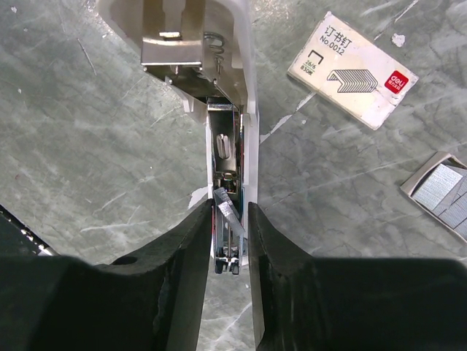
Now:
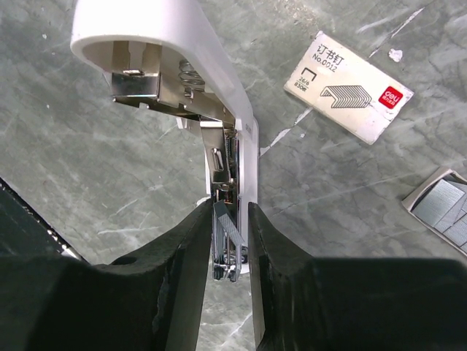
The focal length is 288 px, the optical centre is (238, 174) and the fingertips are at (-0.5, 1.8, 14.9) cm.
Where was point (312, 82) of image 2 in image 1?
[319, 65]
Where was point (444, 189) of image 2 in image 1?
[443, 173]
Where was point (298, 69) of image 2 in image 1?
[304, 51]
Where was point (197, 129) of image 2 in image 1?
[204, 113]
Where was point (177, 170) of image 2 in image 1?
[170, 160]
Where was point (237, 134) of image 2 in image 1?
[243, 120]
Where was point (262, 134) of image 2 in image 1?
[262, 121]
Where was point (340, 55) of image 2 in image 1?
[348, 37]
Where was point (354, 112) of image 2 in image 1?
[361, 96]
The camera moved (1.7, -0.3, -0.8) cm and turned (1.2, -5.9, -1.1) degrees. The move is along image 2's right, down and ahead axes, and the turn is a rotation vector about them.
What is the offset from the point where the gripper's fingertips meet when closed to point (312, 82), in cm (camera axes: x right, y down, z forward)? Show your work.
Same point in image 1: (319, 65)
Lens distortion: small
With the camera's turn undone = (319, 65) rotated by (-1.2, 5.9, 1.1) degrees = (353, 70)
Parallax in x = 353 - 312 = 41 px
Pixels from centre = 353 - 238 = 115 px
Depth = (focal length * move right - pixels from centre * move ahead) / parallax = (288 * 1.7 - 115 * (-0.8)) / 41 = (489.6 - (-92)) / 41 = 581.6 / 41 = 14.2 cm
Right of the camera = (x - centre x) * depth / focal length = (312 - 238) * 14.2 / 288 = 3.6 cm
Down from the camera = (y - centre y) * depth / focal length = (82 - 174) * 14.2 / 288 = -4.5 cm
Offset = (right, down, depth) - fingertips = (3.6, -4.5, 14.2) - (-0.5, 1.8, 14.9) = (4.1, -6.3, -0.7) cm
Would closing now pinch that exact spot? no
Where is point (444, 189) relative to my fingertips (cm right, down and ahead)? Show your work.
Same point in image 1: (443, 173)
Lens distortion: small
With the camera's turn undone = (443, 173) rotated by (-1.2, 5.9, 1.1) degrees = (491, 184)
Parallax in x = 491 - 444 = 47 px
Pixels from centre = 491 - 238 = 253 px
Depth = (focal length * move right - pixels from centre * move ahead) / parallax = (288 * 1.7 - 253 * (-0.8)) / 47 = (489.6 - (-202.4)) / 47 = 692 / 47 = 14.7 cm
Right of the camera = (x - centre x) * depth / focal length = (444 - 238) * 14.7 / 288 = 10.5 cm
Down from the camera = (y - centre y) * depth / focal length = (189 - 174) * 14.7 / 288 = 0.8 cm
Offset = (right, down, depth) - fingertips = (10.5, 0.8, 14.7) - (-0.5, 1.8, 14.9) = (11.0, -1.0, -0.2) cm
Would closing now pinch that exact spot? no
